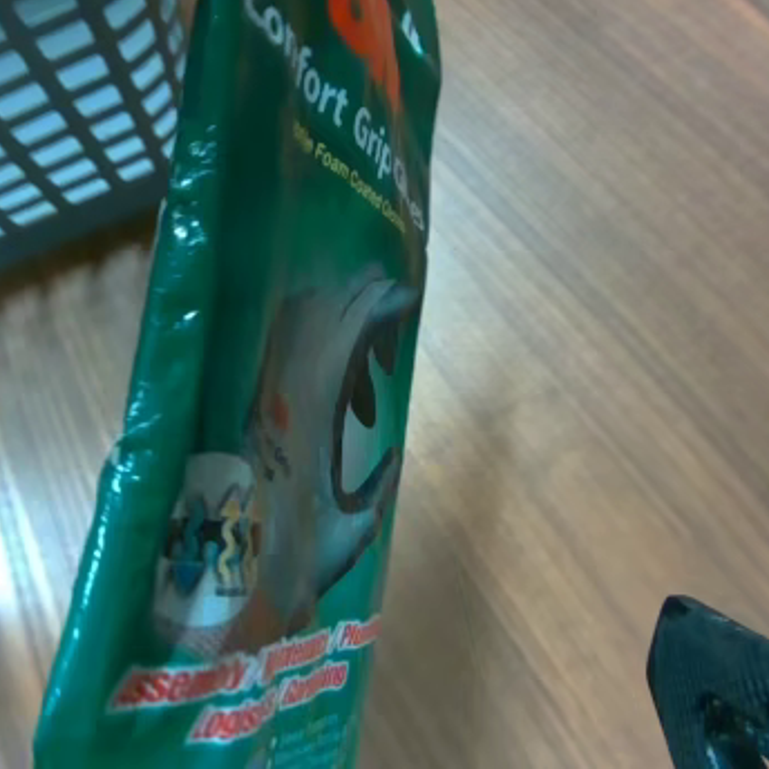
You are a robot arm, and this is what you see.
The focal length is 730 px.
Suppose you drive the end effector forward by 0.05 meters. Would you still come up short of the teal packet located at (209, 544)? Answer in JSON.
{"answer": false}
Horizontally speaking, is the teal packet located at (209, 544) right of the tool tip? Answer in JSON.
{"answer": false}
